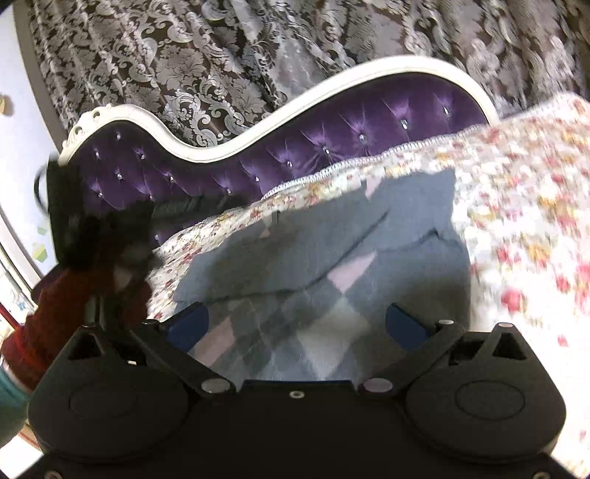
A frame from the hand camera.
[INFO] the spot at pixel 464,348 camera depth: 75 mm
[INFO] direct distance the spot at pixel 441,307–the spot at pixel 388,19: 560 mm
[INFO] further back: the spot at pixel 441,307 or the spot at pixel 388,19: the spot at pixel 388,19
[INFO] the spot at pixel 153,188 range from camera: 718 mm
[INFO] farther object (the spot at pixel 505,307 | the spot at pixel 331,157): the spot at pixel 331,157
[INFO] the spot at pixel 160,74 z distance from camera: 570 mm
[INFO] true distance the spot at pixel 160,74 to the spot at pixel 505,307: 834 mm
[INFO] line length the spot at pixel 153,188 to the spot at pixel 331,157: 517 mm
